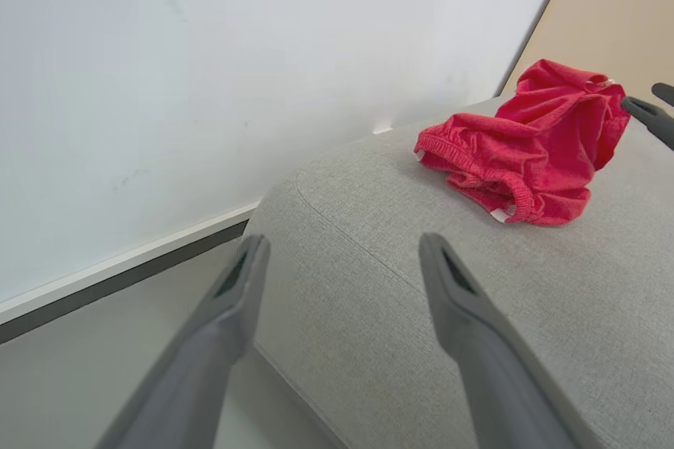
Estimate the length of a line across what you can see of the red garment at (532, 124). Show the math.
Actual size ≈ 16.0 cm
Opposite edges: (480, 204), (570, 68)
Apparent size = √((570 - 480)² + (204 - 68)²) = 163 px
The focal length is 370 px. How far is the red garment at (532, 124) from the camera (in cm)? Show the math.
Distance from the camera = focal length · actual size / apparent size = 370 · 16.0 / 163 = 36.3 cm
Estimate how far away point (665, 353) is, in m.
0.305
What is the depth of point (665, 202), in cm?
49.4
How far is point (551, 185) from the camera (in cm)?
38.6
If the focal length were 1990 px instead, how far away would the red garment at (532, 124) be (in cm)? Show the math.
Distance from the camera = focal length · actual size / apparent size = 1990 · 16.0 / 163 = 195.3 cm
